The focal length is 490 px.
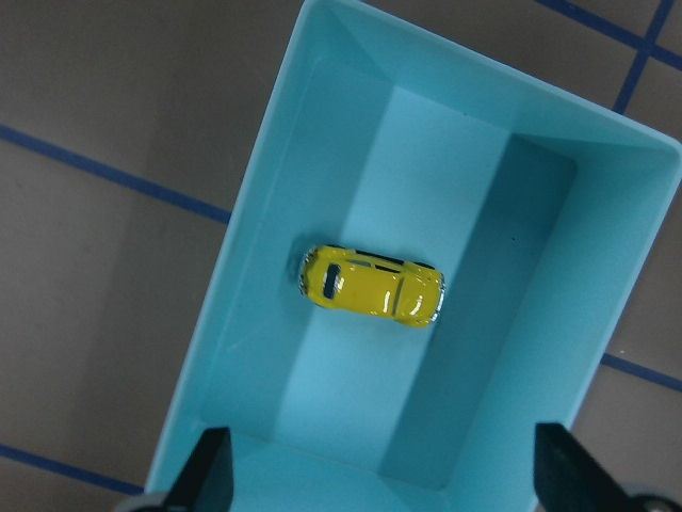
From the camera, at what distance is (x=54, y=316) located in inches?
15.15

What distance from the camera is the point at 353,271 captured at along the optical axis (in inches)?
14.01

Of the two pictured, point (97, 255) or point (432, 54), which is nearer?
point (432, 54)

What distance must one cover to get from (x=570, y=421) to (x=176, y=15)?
0.389 m

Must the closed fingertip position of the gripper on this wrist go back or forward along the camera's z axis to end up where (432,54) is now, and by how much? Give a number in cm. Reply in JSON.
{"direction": "forward", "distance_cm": 12.8}

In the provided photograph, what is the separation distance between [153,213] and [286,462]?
0.223 m

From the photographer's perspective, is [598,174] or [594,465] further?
[598,174]

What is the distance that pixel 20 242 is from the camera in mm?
374

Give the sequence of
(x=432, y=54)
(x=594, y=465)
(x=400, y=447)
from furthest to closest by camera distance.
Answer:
(x=400, y=447) > (x=432, y=54) > (x=594, y=465)

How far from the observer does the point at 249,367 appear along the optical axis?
0.397m

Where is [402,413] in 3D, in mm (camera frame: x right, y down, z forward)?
(46, 135, 415)

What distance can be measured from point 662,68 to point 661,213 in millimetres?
159

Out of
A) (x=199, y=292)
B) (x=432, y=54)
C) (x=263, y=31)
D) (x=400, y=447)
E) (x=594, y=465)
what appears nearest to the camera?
(x=594, y=465)

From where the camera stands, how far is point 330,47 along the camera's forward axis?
34.2cm

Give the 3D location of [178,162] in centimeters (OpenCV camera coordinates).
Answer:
(-12.7, -6.8, 37.1)

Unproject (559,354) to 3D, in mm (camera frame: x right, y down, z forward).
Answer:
(148, 71, 344)

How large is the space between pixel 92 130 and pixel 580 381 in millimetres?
383

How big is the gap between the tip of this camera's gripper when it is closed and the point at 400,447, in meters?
0.284

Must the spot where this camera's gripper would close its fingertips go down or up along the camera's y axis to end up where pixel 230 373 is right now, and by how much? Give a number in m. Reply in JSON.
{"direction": "down", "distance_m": 0.038}

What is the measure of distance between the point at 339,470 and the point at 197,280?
0.197 m

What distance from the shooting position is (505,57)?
14.68 inches

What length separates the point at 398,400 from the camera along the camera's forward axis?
0.413m

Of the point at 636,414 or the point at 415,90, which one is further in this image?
the point at 636,414

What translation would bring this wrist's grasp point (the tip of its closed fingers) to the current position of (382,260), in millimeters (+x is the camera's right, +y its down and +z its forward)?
(15, -54, 214)

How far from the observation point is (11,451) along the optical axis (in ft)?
1.316

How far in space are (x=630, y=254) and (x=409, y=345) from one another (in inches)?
6.94

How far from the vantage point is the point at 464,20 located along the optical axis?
0.367 m
